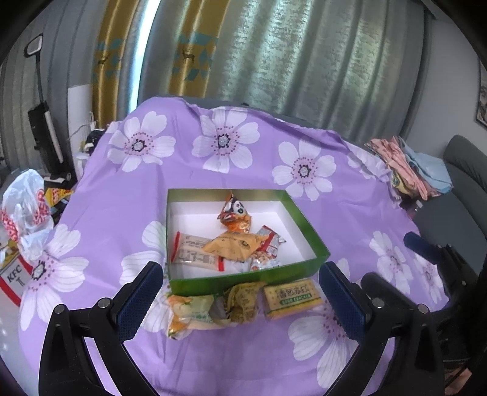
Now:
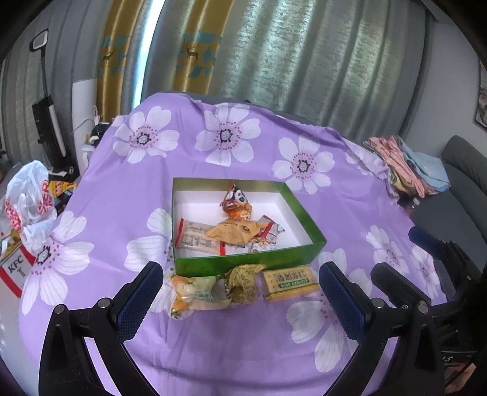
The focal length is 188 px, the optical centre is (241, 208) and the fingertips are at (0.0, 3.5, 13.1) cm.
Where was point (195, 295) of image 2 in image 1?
[192, 316]
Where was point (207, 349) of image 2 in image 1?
[206, 369]
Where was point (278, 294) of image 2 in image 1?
[279, 311]
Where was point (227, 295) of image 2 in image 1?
[226, 314]
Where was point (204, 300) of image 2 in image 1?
[202, 321]
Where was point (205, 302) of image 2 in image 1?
[204, 322]
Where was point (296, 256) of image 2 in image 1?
[298, 270]
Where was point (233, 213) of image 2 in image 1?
[232, 225]
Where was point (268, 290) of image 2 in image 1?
[269, 307]
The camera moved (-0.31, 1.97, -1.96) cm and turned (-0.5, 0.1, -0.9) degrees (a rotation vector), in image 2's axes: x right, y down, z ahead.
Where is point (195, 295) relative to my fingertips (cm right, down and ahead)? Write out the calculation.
In image 1: (192, 316)
Lens distortion: too large to triangulate
Estimated depth: about 23.0 cm
Right of the camera: about -6.3 cm
Down from the camera: about 11.8 cm
From the fingertips = (right, down, depth) - fingertips = (-6.3, 11.8, 23.0) - (0.0, 3.5, 13.1) = (-6.3, 8.3, 9.9) cm
Between the fingers? no
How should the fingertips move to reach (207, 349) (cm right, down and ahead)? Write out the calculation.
In image 1: (206, 369)
Lens distortion: too large to triangulate
Estimated depth: about 19.7 cm
Right of the camera: about -4.6 cm
Down from the camera: about 19.0 cm
From the fingertips = (right, down, depth) - fingertips = (-4.6, 19.0, 19.7) - (0.0, 3.5, 13.1) = (-4.6, 15.5, 6.6) cm
Between the fingers? no
